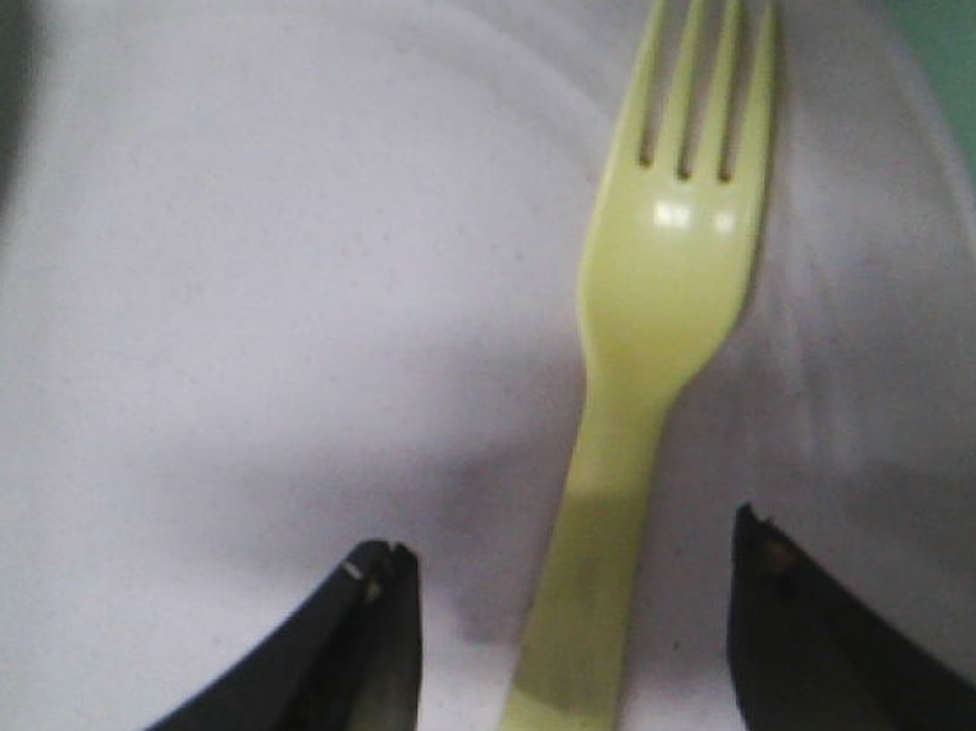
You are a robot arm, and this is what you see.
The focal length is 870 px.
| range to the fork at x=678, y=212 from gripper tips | 57 mm |
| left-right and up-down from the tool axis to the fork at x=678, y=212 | right: 15 mm, up: 46 mm |
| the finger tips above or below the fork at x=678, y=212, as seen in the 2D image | below |
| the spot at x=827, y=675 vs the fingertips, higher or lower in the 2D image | lower |
